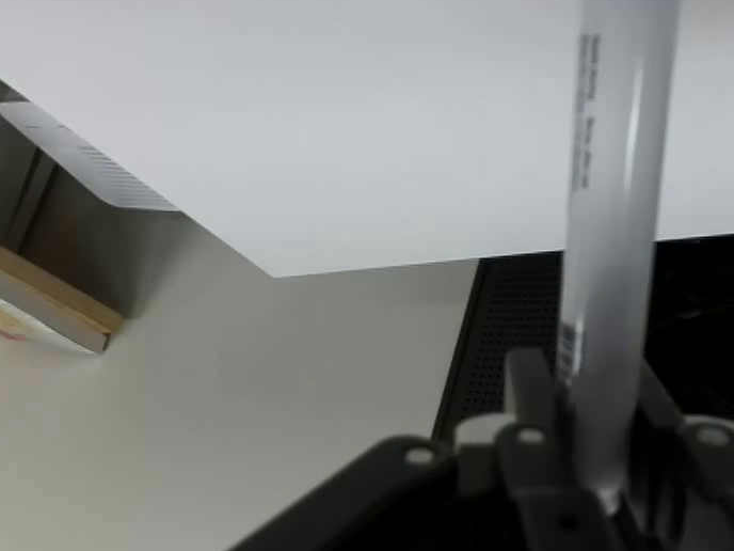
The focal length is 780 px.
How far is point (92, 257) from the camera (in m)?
1.36
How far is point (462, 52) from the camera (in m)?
0.38
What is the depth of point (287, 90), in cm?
43.8
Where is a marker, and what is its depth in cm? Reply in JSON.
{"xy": [622, 246], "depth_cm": 13.0}
